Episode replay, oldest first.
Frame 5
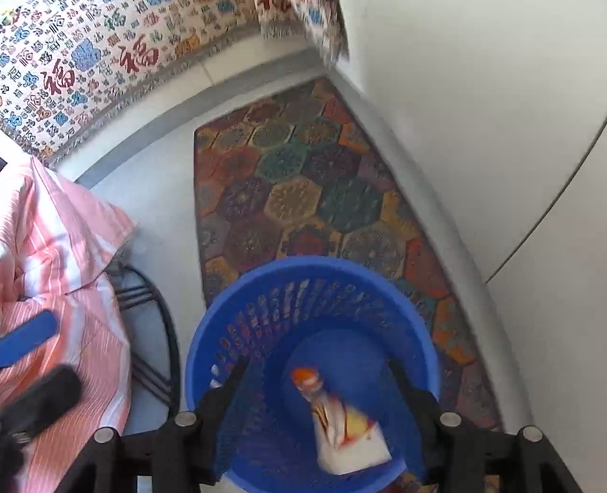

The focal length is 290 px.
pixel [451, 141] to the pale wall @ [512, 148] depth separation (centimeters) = 11.0
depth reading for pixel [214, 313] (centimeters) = 27.5
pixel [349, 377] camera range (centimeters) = 37.4
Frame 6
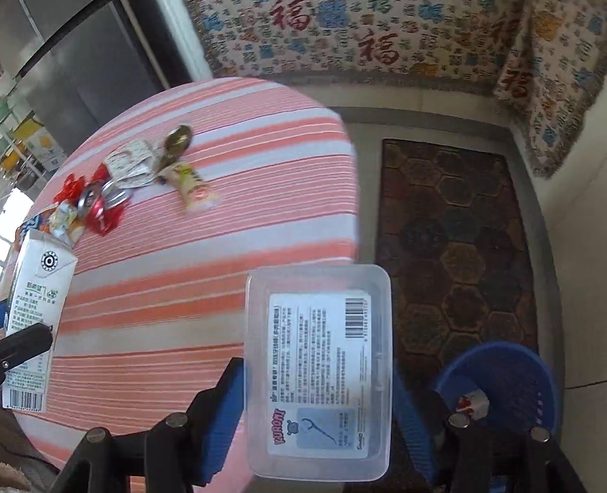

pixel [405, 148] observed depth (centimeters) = 88.2
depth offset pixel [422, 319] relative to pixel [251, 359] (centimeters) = 49.1
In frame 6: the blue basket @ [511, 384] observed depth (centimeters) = 39.4
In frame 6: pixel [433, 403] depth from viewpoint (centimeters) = 7.9
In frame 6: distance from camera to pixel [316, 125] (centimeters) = 32.7
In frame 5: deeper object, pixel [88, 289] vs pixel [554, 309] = pixel [88, 289]
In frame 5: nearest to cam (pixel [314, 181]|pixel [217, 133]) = pixel [314, 181]
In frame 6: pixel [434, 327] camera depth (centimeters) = 60.4
